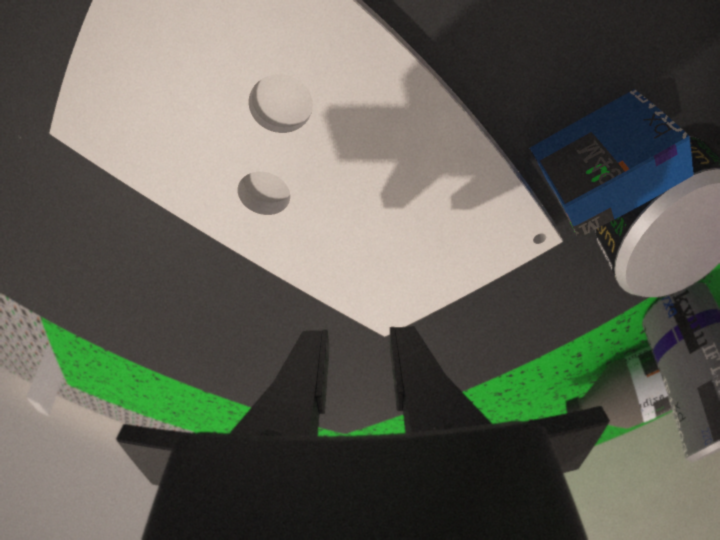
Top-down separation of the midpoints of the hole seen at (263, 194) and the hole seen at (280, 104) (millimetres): 40
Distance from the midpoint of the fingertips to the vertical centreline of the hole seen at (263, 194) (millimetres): 44
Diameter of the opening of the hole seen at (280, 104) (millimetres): 22
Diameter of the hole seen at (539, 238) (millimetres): 7
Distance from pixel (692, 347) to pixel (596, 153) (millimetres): 179
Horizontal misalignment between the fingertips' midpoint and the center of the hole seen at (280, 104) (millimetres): 63
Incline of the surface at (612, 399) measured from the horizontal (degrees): 76
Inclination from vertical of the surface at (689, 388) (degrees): 0
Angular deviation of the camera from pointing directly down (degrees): 49
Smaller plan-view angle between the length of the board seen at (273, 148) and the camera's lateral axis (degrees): 44
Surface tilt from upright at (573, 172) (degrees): 0
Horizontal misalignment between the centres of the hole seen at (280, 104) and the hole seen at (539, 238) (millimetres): 125
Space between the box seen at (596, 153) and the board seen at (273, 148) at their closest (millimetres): 8
